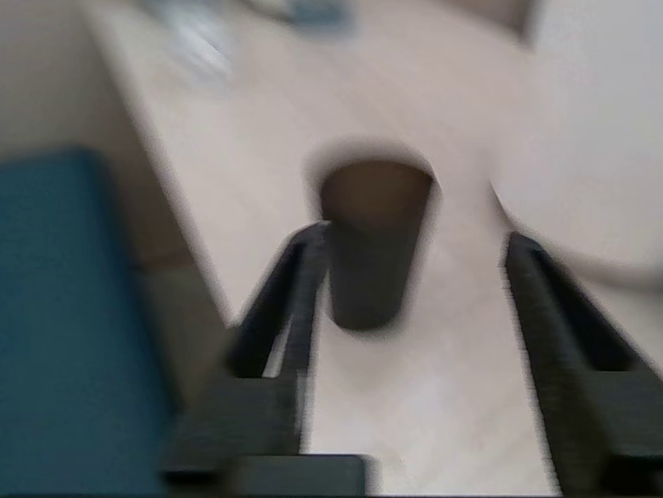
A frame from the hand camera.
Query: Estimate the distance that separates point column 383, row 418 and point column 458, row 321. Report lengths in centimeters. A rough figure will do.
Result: 10 centimeters
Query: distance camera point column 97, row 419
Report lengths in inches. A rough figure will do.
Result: 24 inches
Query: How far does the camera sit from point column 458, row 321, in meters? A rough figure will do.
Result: 0.34 meters
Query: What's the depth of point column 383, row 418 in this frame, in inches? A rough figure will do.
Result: 11 inches
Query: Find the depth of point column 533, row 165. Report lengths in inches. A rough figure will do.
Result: 15 inches
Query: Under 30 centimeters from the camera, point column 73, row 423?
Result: no
